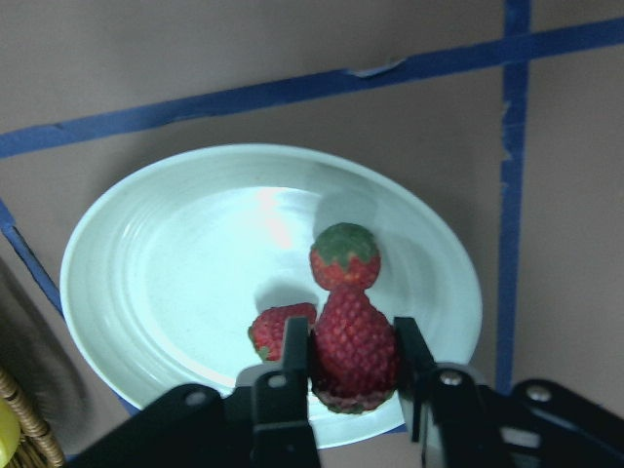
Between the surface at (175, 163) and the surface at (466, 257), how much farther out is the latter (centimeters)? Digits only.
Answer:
2.6
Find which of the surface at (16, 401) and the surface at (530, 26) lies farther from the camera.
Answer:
surface at (16, 401)
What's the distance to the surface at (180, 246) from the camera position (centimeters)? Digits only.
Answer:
21.6
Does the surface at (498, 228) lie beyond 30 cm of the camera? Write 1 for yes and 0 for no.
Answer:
0
